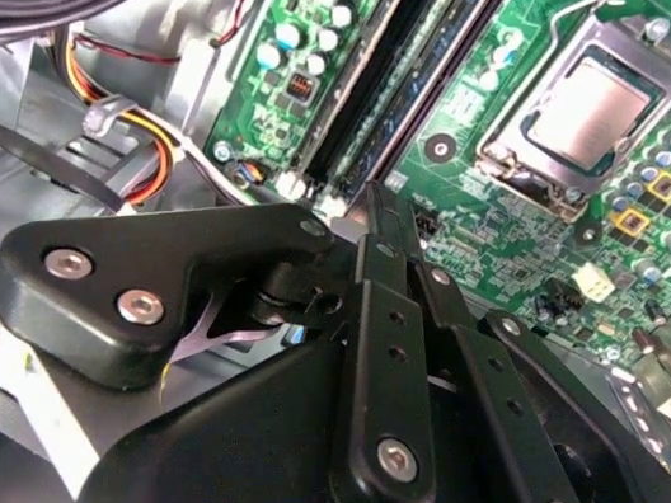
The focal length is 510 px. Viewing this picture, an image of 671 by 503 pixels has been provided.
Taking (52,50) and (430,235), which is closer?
(52,50)

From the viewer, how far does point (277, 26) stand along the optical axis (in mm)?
173

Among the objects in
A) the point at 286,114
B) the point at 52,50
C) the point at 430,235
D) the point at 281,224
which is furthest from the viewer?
the point at 430,235

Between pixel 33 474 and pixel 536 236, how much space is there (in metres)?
0.215

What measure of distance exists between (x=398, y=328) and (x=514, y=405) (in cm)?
2.3

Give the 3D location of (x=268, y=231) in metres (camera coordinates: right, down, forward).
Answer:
(-0.014, -0.004, 0.107)

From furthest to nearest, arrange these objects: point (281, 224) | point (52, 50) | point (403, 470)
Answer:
point (52, 50) > point (281, 224) > point (403, 470)

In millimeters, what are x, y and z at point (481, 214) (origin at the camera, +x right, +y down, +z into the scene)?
(61, -16, 209)

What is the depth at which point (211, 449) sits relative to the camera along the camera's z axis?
0.202 feet

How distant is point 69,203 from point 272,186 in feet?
0.282

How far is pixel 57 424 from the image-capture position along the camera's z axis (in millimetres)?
69

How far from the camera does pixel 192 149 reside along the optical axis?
190mm

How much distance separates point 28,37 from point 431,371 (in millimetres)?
129

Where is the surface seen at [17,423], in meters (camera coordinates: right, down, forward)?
(-0.052, 0.028, 0.082)

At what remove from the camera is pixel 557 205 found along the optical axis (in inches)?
7.90

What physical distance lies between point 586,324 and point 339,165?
0.141m

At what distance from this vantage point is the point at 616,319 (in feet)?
0.766

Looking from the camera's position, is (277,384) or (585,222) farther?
(585,222)

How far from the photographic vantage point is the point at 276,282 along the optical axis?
0.353ft

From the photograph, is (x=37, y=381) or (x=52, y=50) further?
(x=52, y=50)

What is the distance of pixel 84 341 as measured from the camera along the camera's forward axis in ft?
0.222

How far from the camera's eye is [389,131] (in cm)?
18.8

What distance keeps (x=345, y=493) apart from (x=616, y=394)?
0.754 feet
